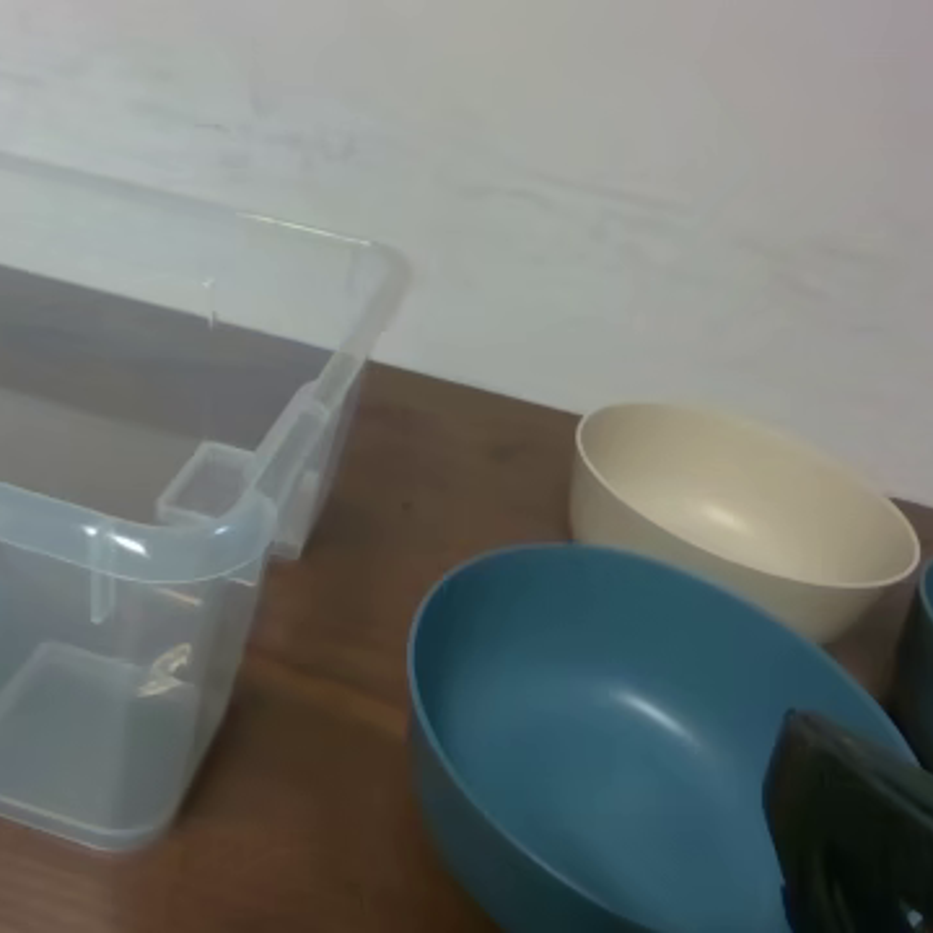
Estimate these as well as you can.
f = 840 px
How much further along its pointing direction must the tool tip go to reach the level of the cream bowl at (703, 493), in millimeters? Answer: 370 millimeters
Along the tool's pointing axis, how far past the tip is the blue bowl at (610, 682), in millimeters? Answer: 208 millimeters
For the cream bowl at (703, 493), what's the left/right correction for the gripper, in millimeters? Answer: right 203 millimeters
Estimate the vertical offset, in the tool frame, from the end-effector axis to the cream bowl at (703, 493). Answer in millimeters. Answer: down 149 millimeters
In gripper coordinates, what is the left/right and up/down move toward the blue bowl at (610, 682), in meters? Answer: right 0.105 meters / down 0.156 meters
